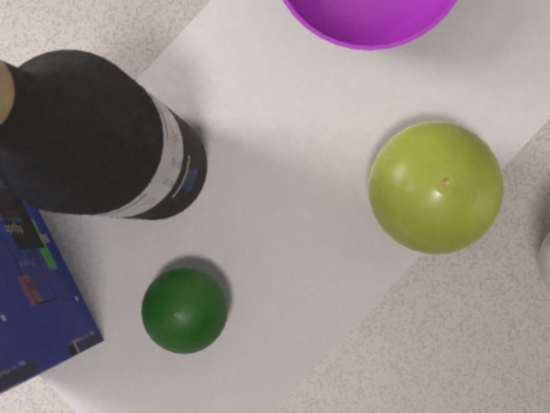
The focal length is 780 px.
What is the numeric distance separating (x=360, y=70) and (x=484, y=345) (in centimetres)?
20.6

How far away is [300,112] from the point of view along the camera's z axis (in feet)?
1.765

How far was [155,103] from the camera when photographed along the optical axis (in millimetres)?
396

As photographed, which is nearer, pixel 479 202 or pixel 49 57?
pixel 49 57

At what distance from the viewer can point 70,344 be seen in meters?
0.478

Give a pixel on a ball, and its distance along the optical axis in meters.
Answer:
[184, 310], 0.482 meters

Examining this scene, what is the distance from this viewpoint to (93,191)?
0.343 m

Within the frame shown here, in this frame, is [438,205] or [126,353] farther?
[126,353]

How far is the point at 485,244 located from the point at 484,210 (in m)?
0.073

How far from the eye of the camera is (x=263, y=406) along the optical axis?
533mm

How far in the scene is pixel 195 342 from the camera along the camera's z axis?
1.606ft

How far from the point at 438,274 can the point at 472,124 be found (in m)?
0.105

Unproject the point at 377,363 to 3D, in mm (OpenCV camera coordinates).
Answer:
(70, 107, 529)

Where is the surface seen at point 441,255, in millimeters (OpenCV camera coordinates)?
(113, 33, 529)

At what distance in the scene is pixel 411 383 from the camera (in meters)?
0.527

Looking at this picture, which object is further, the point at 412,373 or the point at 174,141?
the point at 412,373

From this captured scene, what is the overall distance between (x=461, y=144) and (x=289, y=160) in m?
0.127

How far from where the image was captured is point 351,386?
1.738 feet
